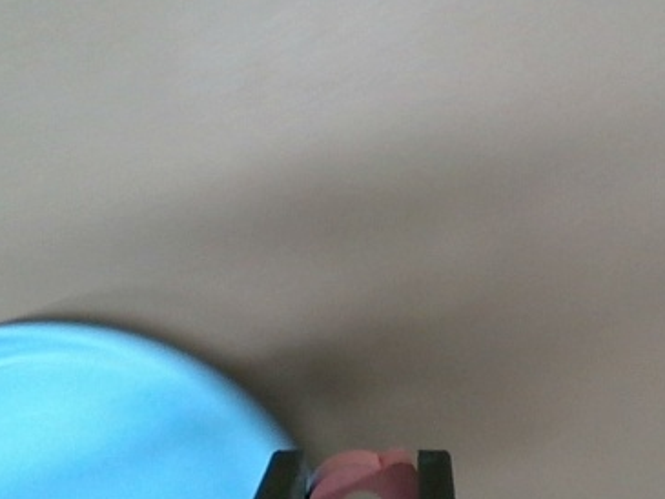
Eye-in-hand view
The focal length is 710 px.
what is distance of the blue plate at column 15, row 472 to the camera
(Unit: meters) Reply in plain English.
The distance between the lens and the blue plate at column 15, row 472 is 0.280 m.
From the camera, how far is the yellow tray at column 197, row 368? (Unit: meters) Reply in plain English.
This photo doesn't show any yellow tray.
